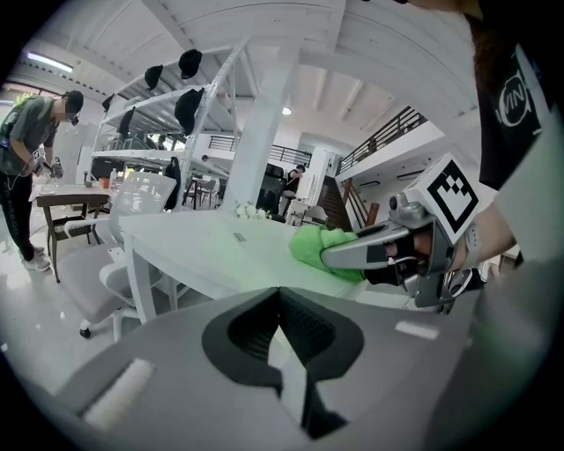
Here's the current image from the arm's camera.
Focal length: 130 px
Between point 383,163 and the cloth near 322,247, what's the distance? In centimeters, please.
399.9 cm
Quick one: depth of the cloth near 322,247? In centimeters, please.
16.9 cm
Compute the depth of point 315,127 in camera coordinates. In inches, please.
195.1 in
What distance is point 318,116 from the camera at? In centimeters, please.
470.7 cm
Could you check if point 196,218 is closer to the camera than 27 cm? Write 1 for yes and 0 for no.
0
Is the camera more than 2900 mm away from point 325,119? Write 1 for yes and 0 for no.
1
